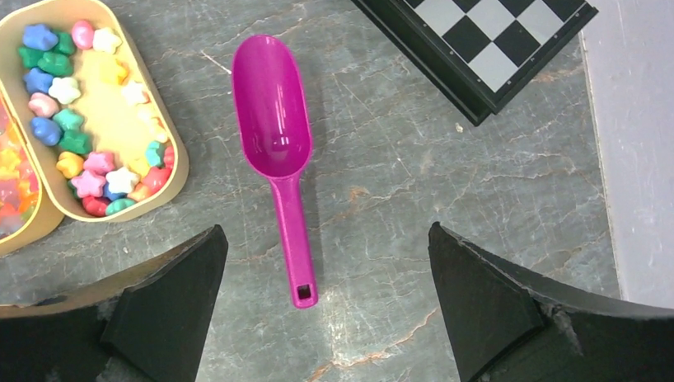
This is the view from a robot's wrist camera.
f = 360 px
Could you estimate how far the spot at pixel (180, 334) is from the camera?
Answer:
~103 mm
Which of the two, the spot at pixel (157, 344) or the spot at pixel (43, 144), is further from the camera?
Answer:
The spot at pixel (43, 144)
Distance of the spot at pixel (21, 171) from camera < 200 mm? (Y/N)
Answer:
N
The spot at pixel (293, 63): more than 600 mm from the lens or not? (Y/N)
Answer:
N
distance from the spot at pixel (43, 144) to the spot at pixel (180, 334)?
Answer:
~275 mm
Range to the spot at pixel (194, 268)?
Answer:
~114 mm
Checking: how far is the spot at pixel (178, 107) from my camera right now?
Answer:
~329 mm
Q: distance between the spot at pixel (21, 171) and the spot at pixel (178, 107)?
Answer:
~140 mm
